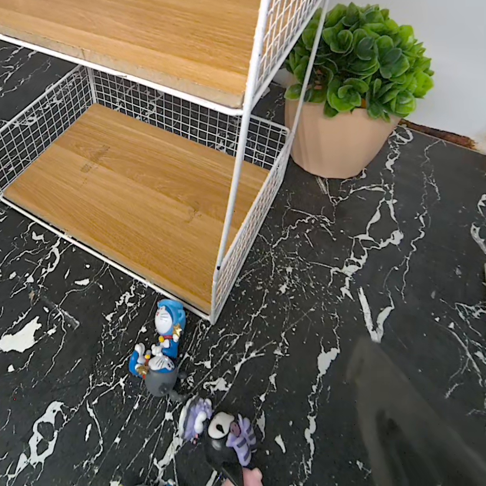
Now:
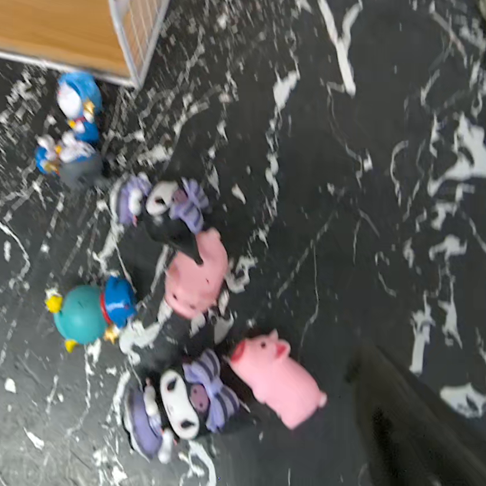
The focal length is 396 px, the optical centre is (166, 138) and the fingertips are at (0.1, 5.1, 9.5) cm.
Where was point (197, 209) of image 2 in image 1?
[247, 445]
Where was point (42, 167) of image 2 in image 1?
[134, 368]
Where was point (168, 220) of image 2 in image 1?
[224, 447]
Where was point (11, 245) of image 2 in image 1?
[92, 428]
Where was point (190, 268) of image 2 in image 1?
out of view
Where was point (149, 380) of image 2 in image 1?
out of view
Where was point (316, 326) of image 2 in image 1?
out of view
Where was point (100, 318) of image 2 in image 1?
out of view
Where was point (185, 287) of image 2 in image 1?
out of view
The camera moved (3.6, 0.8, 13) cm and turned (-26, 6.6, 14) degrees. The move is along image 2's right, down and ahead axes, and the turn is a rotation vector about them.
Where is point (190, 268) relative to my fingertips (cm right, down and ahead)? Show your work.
Match in image 1: out of view, so can't triangulate
Depth by eye ≈ 22.5 cm
Right of the camera ≈ 1.4 cm
Down from the camera ≈ 6.9 cm
Offset = (right, down, depth) − fingertips = (1.4, 6.9, 22.5) − (0.1, 5.1, 9.5) = (1.3, 1.8, 13.0) cm
If I closed now, would that point be between the fingertips? no
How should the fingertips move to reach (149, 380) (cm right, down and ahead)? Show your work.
Match in image 1: out of view, so can't triangulate
Depth by eye ≈ 21.9 cm
Right of the camera ≈ -0.9 cm
Down from the camera ≈ 12.5 cm
Offset = (right, down, depth) − fingertips = (-0.9, 12.5, 21.9) − (0.1, 5.1, 9.5) = (-1.0, 7.4, 12.4) cm
If I closed now, would that point be between the fingertips? no
